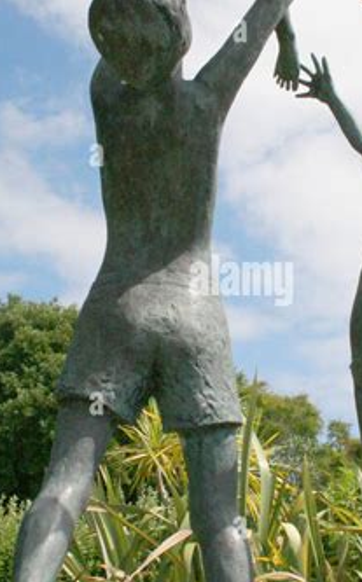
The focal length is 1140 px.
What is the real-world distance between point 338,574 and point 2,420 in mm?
12714

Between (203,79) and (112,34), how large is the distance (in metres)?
0.28

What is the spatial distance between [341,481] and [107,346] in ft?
15.5

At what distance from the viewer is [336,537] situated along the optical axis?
19.6 ft

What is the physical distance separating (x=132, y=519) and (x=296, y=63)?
3.85 m

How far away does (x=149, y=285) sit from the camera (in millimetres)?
3091

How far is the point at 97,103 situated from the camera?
3.23 meters

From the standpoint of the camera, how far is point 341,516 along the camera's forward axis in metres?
6.04

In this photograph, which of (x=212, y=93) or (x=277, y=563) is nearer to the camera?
(x=212, y=93)

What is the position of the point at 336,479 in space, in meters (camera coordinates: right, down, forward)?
(1.13, 1.37, 8.22)

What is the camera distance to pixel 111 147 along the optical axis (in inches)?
125

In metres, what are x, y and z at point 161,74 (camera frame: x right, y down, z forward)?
(-0.05, -0.58, 3.07)

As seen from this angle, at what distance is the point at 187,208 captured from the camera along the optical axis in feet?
10.4

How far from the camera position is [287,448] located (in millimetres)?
8780

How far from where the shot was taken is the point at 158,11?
9.86 feet

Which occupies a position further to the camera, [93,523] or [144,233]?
[93,523]

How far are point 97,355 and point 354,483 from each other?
173 inches

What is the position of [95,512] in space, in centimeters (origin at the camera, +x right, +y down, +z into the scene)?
(-46, 120, 618)

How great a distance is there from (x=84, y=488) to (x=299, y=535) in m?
2.78

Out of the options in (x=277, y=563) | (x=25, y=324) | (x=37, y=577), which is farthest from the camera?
(x=25, y=324)

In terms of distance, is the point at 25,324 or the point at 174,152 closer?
the point at 174,152

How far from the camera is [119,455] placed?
811cm

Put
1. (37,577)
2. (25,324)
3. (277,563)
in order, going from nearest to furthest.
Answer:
(37,577) → (277,563) → (25,324)
